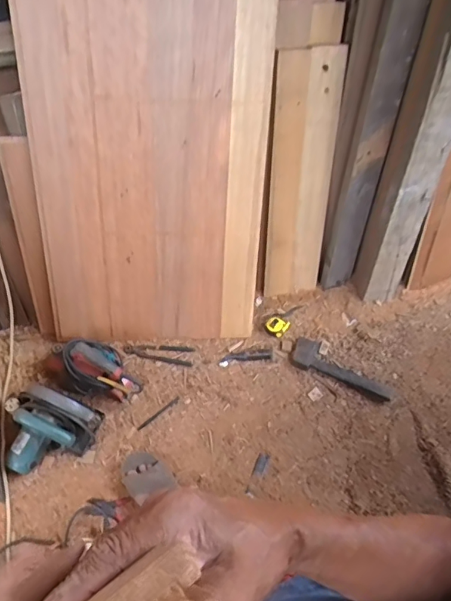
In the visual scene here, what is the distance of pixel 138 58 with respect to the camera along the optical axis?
1.079 m

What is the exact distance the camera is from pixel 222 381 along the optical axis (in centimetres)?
142.6

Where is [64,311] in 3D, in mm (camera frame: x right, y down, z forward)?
(-485, 33, 1401)

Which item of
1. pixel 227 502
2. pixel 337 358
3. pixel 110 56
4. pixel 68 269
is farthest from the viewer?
pixel 337 358

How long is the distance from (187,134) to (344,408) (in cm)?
90.3

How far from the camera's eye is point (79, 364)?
1.305 m

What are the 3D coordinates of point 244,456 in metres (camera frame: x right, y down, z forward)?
(0.052, 0.435, 1.298)

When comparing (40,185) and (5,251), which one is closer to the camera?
(40,185)

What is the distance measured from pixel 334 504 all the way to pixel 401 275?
0.768m

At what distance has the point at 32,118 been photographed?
3.700ft

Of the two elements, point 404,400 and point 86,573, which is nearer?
point 86,573

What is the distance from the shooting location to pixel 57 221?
1268 millimetres

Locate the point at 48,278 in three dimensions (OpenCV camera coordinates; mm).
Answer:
(-516, -65, 1354)

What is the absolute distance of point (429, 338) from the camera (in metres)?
1.592

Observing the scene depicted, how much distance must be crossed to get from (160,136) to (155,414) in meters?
0.761

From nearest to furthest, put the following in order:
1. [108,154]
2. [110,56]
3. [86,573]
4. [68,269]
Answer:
1. [86,573]
2. [110,56]
3. [108,154]
4. [68,269]

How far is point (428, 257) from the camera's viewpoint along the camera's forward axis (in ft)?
5.189

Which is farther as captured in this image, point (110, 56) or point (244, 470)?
point (244, 470)

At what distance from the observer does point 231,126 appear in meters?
1.174

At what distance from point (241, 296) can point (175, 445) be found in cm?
48.0

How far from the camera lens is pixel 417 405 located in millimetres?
1428

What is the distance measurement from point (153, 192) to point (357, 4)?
25.76 inches

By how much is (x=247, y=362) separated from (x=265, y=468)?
328 millimetres
